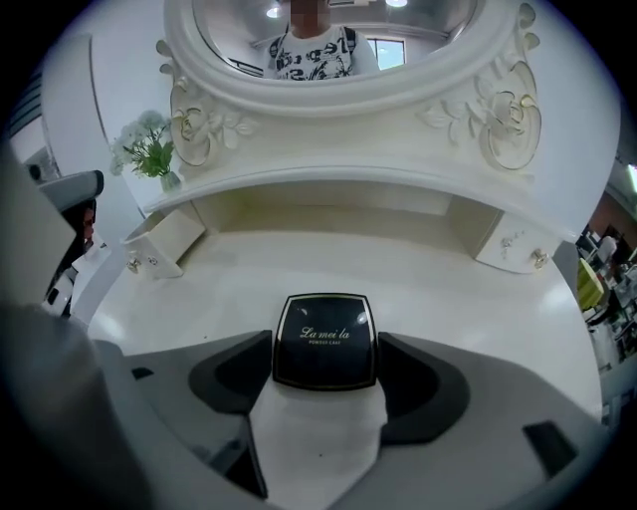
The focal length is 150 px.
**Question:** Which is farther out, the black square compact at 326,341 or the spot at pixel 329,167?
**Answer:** the spot at pixel 329,167

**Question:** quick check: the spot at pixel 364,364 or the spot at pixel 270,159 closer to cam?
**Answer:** the spot at pixel 364,364

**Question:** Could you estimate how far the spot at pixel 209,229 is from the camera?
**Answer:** roughly 22.1 cm

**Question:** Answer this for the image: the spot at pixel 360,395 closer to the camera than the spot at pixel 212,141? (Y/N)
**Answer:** Y

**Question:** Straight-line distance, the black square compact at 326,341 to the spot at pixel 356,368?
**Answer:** roughly 3.6 cm

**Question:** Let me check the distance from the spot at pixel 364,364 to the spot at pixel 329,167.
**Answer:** roughly 15.6 cm

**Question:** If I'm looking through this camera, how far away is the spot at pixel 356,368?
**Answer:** roughly 9.4 cm

